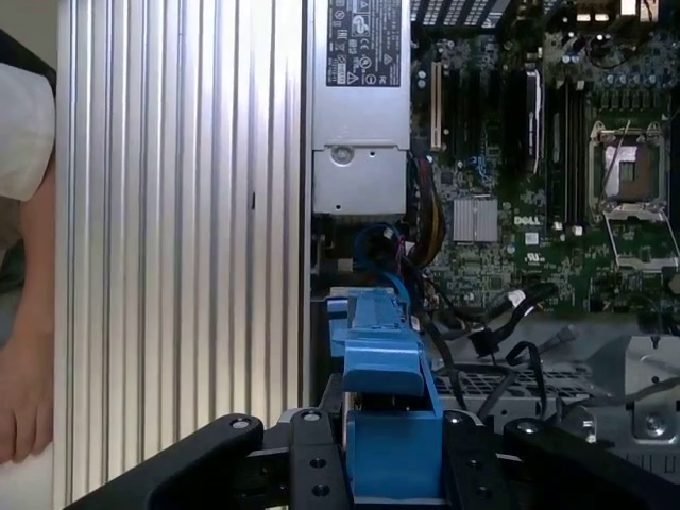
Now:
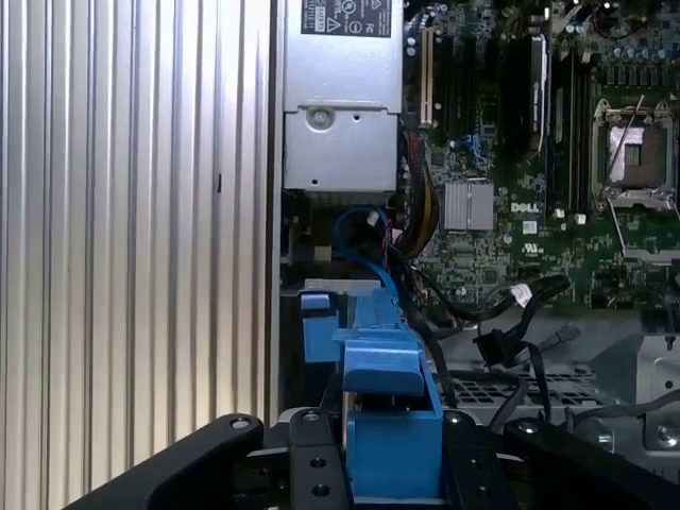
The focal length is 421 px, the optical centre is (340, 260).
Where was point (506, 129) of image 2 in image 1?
[507, 151]
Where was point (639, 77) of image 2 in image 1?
[631, 100]
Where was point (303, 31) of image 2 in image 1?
[327, 84]
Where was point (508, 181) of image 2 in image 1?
[511, 196]
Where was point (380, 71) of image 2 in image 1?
[392, 115]
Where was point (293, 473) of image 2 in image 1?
on the gripper
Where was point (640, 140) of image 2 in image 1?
[633, 158]
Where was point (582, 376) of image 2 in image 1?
[582, 374]
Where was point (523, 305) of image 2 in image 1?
[516, 308]
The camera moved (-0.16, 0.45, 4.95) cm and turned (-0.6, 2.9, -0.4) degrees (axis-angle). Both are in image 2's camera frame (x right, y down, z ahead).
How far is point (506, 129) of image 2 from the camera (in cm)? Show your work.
Same point in image 1: (507, 151)
Lens distortion: small
With the camera's turn undone = (507, 151) rotated by (0.6, -2.9, 0.4) degrees = (484, 149)
Disparity in x = 484 - 506 = -22 px
Pixels from centre = 484 - 340 = 144 px
Depth = (focal length * move right - pixels from centre * move ahead) / disparity = (421 * (-0.16) - 144 * 4.95) / (-22) = (-67.36 - 712.8) / (-22) = -780.16 / (-22) = 35.5 cm
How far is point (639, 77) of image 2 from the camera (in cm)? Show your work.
Same point in image 1: (631, 100)
Lens distortion: small
With the camera's turn undone = (631, 100) rotated by (0.6, -2.9, 0.4) degrees = (603, 102)
Disparity in x = 603 - 639 = -36 px
Pixels from centre = 603 - 340 = 263 px
Depth = (focal length * move right - pixels from centre * move ahead) / disparity = (421 * (-0.16) - 263 * 4.95) / (-36) = (-67.36 - 1301.85) / (-36) = -1369.21 / (-36) = 38.0 cm
